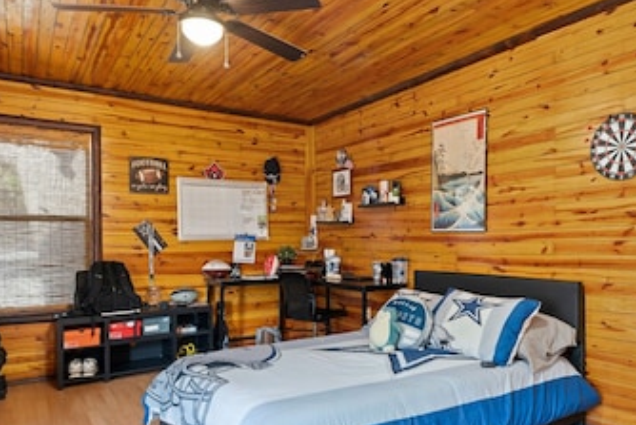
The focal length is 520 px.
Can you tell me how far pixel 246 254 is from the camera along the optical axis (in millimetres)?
5735

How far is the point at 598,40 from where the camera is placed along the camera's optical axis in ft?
10.0

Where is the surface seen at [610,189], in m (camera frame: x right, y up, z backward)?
(1.78, 0.14, -2.95)

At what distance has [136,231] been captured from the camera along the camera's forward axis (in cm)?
527

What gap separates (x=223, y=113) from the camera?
576cm

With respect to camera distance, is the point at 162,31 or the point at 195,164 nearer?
the point at 162,31

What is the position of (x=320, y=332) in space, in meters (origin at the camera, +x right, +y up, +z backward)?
(0.06, -1.29, -5.49)

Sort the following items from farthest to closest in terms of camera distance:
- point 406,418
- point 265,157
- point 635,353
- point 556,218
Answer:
point 265,157 > point 556,218 > point 635,353 > point 406,418

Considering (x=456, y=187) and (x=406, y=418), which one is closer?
(x=406, y=418)

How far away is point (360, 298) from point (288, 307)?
0.73 metres

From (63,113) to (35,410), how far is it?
2.57 metres

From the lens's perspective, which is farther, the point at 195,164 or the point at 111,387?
the point at 195,164

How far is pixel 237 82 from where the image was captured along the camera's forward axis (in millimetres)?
4857

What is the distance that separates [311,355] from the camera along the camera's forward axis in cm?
308

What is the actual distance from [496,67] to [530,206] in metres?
1.09

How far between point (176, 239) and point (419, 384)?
3.57m

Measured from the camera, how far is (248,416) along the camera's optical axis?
2170 mm

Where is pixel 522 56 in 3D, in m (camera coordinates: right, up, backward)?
(1.46, 1.10, -3.57)

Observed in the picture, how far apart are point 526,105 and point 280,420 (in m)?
2.69

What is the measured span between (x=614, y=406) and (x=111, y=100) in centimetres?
490

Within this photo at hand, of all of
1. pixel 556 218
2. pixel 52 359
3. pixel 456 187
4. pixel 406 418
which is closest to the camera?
pixel 406 418

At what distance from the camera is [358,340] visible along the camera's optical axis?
348 cm

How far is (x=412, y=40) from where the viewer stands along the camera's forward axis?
3763 mm
